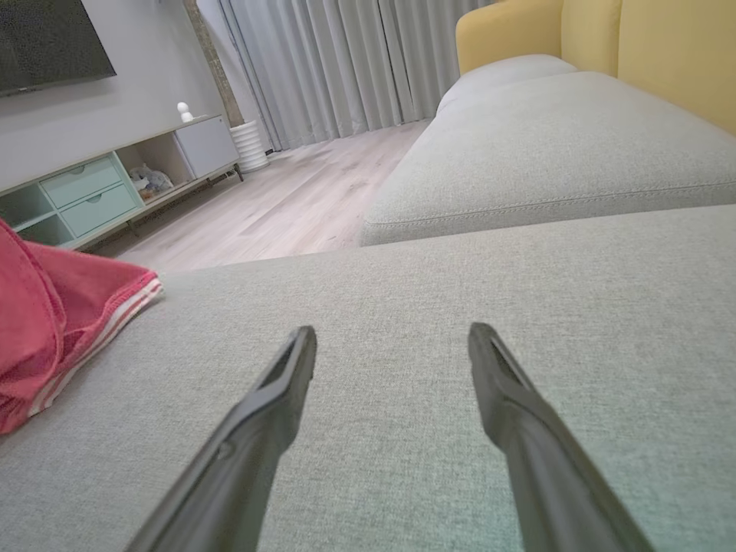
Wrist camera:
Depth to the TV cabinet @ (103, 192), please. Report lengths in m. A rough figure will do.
In camera coordinates, the TV cabinet @ (103, 192) has a depth of 2.0 m.
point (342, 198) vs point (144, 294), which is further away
Between point (342, 198) and point (144, 294), the one lying at greater depth is point (342, 198).
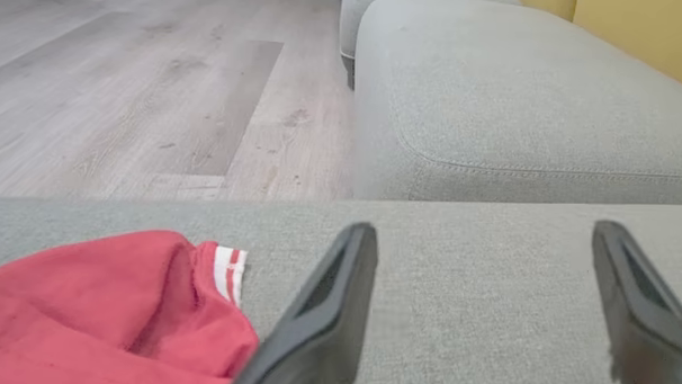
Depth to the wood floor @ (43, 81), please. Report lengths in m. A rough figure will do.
In camera coordinates, the wood floor @ (43, 81) has a depth of 1.7 m.
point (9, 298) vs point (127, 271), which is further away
Between point (9, 298) and point (127, 271), the one lying at greater depth is point (127, 271).
